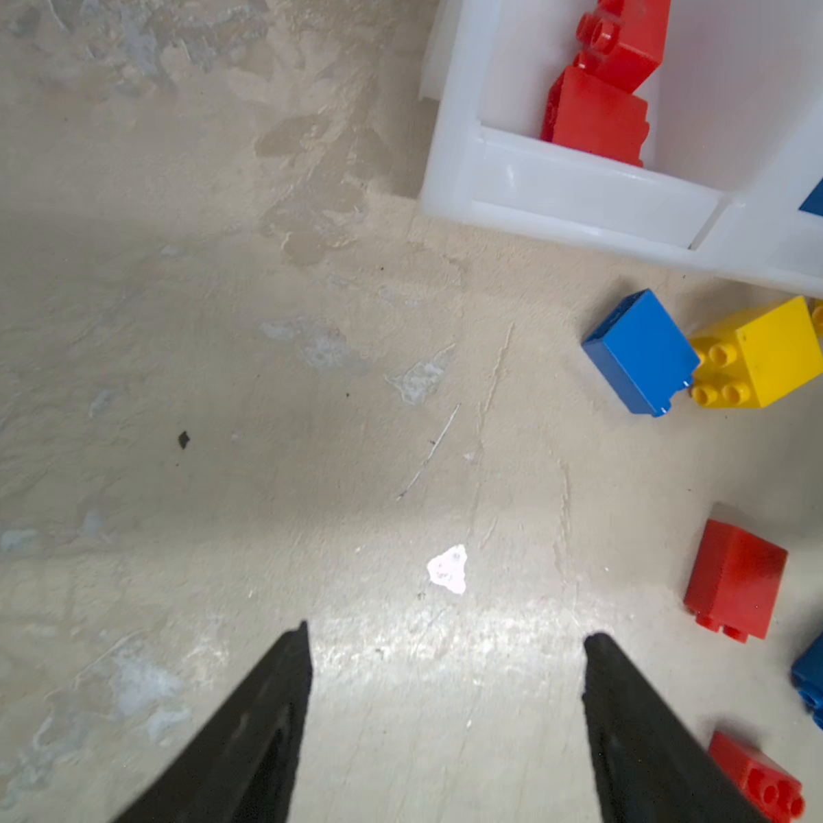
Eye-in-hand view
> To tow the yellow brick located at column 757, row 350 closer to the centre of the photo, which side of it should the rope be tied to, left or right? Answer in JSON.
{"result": "left"}
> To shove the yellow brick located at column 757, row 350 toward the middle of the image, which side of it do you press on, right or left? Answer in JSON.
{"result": "right"}
